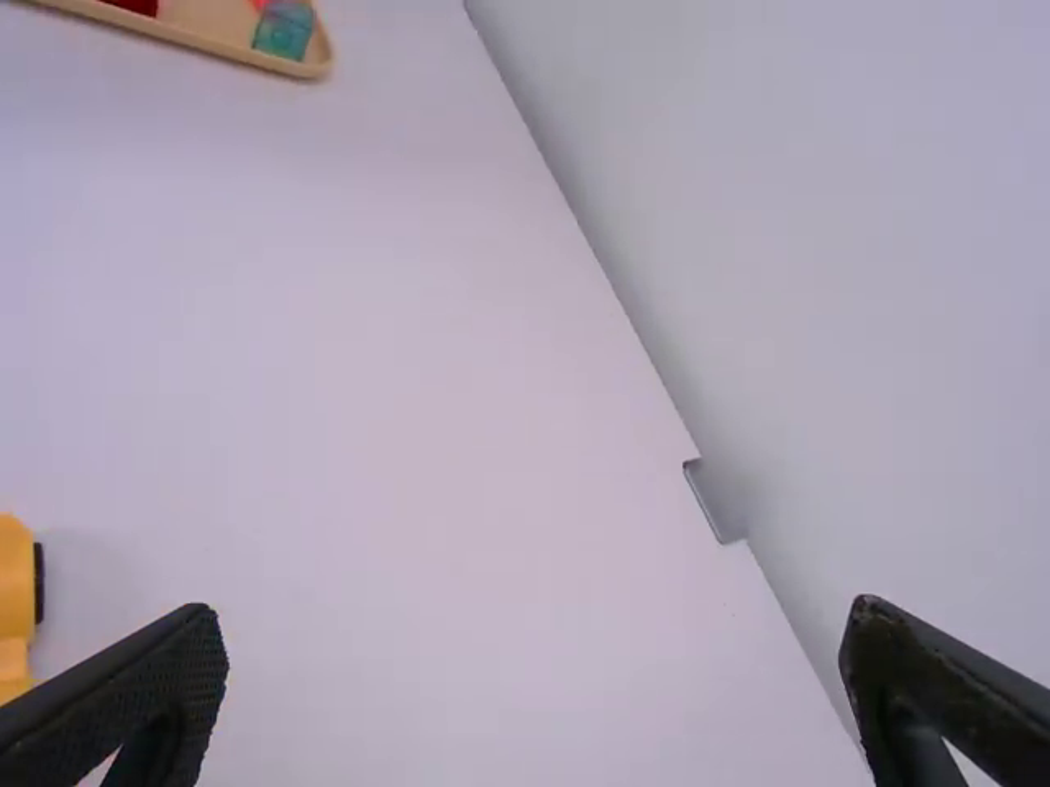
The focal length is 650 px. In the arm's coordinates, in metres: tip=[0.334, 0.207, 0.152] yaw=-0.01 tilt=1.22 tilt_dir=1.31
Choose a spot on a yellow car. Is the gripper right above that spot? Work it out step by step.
Yellow car: pixel (13, 599)
Going straight down, the gripper lands: below the image
Offset right in the image: about -0.079 m
Offset up in the image: about 0.042 m
Image right, in the arm's axes = (cos(yaw), sin(yaw)) = (cos(-0.01), sin(-0.01)) = (1.000, -0.010)
Image up, in the arm's axes = (-sin(yaw), cos(yaw)) = (0.010, 1.000)
Move = offset right * image right + offset up * image up = -0.079 * (1.000, -0.010) + 0.042 * (0.010, 1.000) = (-0.079, 0.043) m
Goal = tip + move = (0.334, 0.207) + (-0.079, 0.043) = (0.255, 0.250) m
Length of the move = sqrt((-0.079)^2 + 0.043^2) = 0.090 m
Lined up (within 0.02 m)? 0.090 >= 0.02, so no
